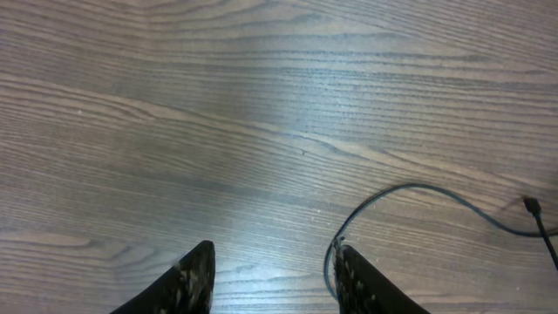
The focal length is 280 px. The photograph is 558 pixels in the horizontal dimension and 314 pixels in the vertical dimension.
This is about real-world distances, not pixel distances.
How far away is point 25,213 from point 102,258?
0.092 m

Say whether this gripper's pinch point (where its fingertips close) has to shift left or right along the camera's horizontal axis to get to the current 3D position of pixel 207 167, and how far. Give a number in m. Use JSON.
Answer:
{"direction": "left", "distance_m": 0.076}

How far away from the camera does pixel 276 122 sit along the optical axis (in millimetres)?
299

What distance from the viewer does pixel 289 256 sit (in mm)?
331

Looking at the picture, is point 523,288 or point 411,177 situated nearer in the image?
point 411,177

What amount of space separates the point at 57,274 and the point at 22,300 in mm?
51

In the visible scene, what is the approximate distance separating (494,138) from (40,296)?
0.547m

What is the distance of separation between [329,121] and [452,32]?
15.9 centimetres

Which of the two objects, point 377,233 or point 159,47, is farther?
point 377,233

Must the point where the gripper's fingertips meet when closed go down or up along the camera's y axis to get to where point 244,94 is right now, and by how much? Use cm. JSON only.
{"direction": "up", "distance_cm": 9.8}

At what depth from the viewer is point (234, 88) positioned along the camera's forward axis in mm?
290

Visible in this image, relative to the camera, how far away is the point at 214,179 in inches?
12.07

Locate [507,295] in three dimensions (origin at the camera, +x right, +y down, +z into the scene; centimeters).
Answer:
(29.5, 17.8, 36.2)

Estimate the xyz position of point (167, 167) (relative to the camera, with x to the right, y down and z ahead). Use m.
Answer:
(-0.119, 0.010, 0.301)

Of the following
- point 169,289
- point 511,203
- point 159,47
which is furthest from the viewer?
point 511,203

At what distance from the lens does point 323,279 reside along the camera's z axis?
0.340 m

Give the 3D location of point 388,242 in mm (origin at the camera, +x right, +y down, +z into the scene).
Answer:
(129, 100, 336)

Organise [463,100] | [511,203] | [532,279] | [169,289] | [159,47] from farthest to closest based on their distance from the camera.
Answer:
[532,279] > [511,203] > [463,100] > [159,47] > [169,289]

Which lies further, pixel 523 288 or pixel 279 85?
pixel 523 288

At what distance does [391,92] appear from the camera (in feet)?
0.989

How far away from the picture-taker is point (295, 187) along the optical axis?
315 mm

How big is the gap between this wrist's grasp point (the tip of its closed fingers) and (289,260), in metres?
0.252

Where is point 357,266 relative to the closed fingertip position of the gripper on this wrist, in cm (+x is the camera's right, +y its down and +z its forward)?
(2.1, -0.5, -2.0)

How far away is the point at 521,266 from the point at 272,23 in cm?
42.2

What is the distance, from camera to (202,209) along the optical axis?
0.312 meters

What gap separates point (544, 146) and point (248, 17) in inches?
14.33

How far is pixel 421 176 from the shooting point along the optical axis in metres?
0.322
